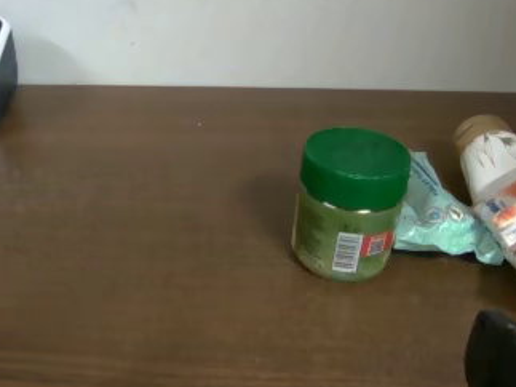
Input: How far away from the viewer does the green-lidded jar seen at (355, 167) sit? Roughly is fine. Write numbers in words.
Output: three hundred thirteen millimetres
Input: For a two-finger grasp, how wide is the green-lidded jar seen at (355, 167)? Roughly is fine. Write numbers in words.
Output: sixty-one millimetres
Input: Please tell me how long the green-lidded jar seen at (355, 167) is. Roughly is fine. Write numbers in words.
Output: one hundred millimetres
